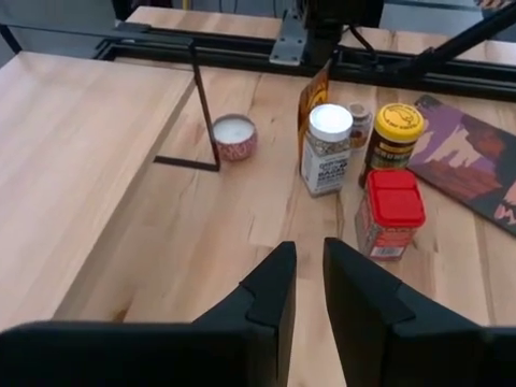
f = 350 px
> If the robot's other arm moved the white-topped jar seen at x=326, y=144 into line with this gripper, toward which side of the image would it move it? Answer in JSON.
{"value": "left"}
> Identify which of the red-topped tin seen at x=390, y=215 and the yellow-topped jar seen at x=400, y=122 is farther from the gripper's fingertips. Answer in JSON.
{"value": "yellow-topped jar"}
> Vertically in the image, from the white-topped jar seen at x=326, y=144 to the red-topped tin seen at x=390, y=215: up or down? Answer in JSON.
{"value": "down"}
